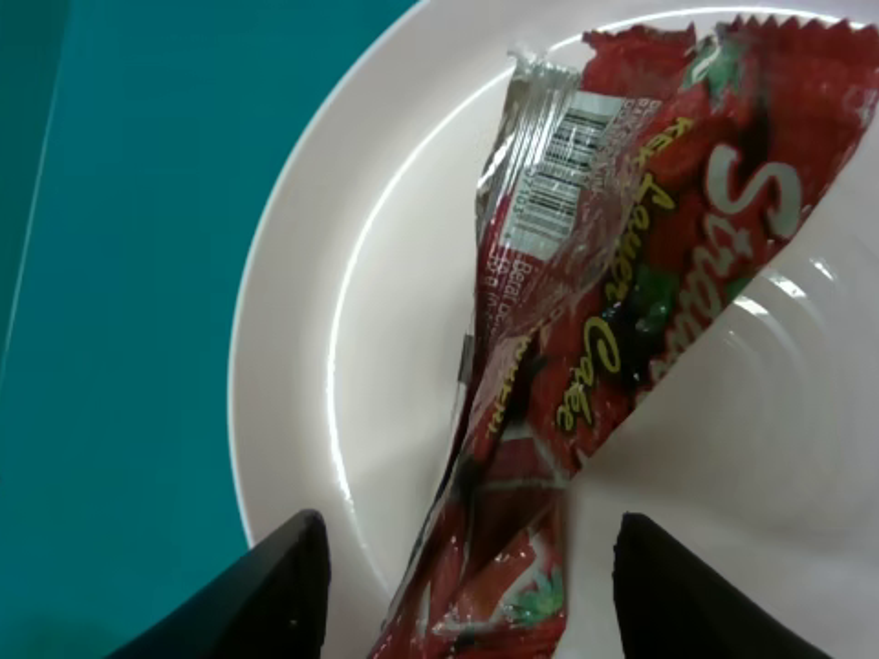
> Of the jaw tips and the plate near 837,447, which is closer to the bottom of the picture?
the jaw tips
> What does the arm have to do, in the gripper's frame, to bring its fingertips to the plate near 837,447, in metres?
right 0.07 metres, then up 0.00 metres, then forward 0.02 metres
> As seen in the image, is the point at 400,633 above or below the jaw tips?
below
